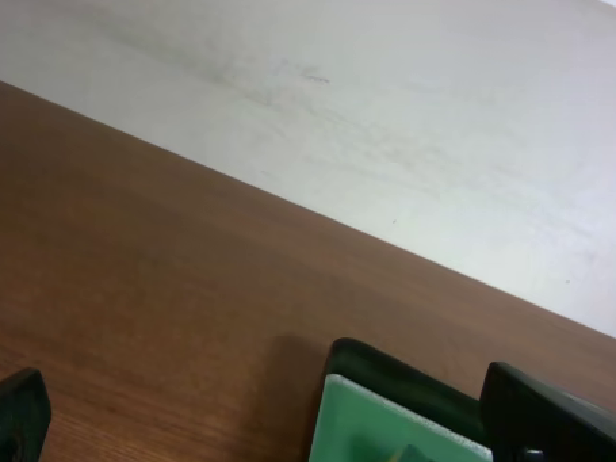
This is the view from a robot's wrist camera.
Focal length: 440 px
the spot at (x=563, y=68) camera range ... 557 mm
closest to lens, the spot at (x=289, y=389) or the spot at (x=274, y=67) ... The spot at (x=289, y=389)
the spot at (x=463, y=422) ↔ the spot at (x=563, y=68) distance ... 440 mm
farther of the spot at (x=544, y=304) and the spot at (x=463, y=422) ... The spot at (x=544, y=304)
